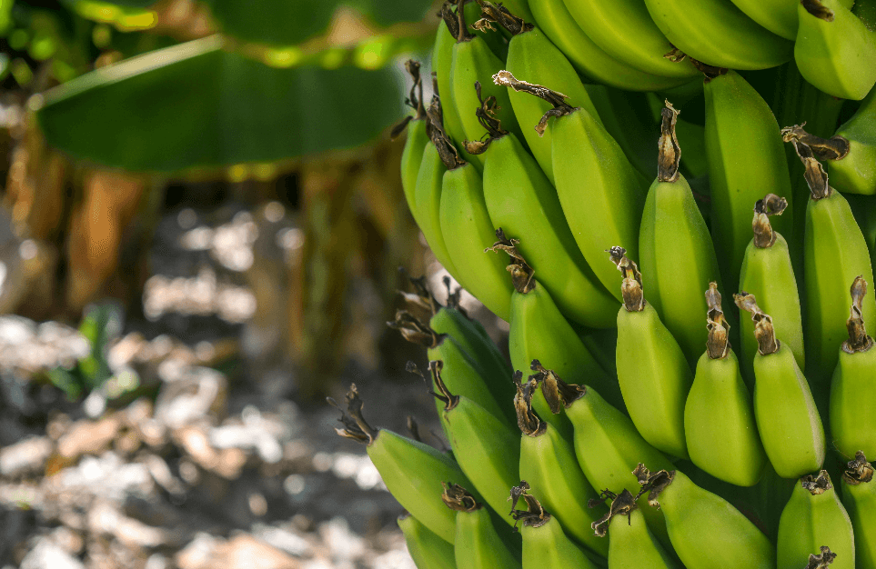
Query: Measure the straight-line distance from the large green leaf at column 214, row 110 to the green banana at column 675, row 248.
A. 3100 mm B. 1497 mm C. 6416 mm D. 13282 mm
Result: B
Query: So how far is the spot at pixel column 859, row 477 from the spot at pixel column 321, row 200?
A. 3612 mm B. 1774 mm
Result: B
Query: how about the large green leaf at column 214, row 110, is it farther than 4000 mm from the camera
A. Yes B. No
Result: B
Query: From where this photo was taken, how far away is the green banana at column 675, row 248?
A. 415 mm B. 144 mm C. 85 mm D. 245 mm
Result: A
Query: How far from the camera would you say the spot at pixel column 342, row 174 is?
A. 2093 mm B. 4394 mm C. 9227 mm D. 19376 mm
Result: A
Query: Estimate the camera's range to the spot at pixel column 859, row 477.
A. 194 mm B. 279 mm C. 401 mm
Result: C
